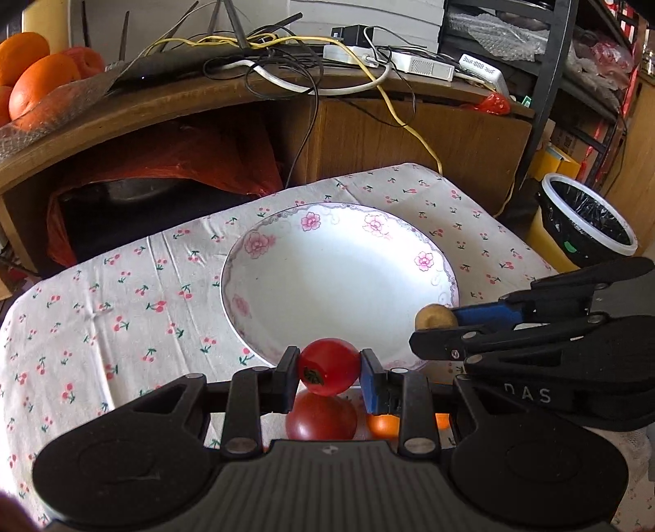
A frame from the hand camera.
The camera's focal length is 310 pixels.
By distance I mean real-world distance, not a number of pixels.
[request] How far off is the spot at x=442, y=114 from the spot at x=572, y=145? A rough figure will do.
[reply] 0.93 m
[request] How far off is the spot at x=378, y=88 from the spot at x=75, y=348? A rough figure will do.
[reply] 0.41 m
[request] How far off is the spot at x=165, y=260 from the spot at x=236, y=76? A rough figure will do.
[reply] 0.20 m
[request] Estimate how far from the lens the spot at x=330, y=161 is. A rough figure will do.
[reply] 0.36 m
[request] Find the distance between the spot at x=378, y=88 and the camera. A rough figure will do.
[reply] 0.30 m
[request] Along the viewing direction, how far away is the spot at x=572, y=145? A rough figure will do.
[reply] 0.80 m
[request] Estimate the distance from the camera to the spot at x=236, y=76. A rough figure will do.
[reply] 0.26 m
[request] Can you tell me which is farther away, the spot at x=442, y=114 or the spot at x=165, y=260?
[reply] the spot at x=442, y=114
